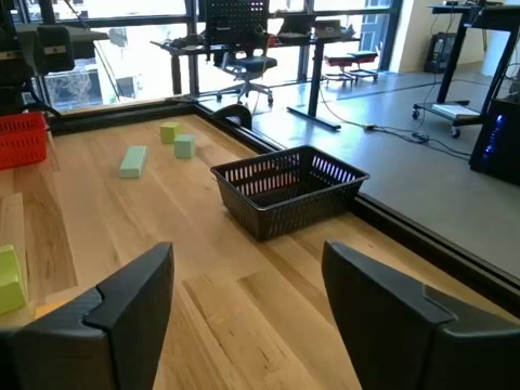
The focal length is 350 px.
Query: Considering the gripper fingers open to 7.6 cm, is the black bin at pixel <290, 187> too wide to fit between them? Write 1 for yes and 0 for no.
Result: 1
Query: quick one: does the green block at pixel <137, 155> move right or left to get to the black bin at pixel <290, 187>?
Result: right
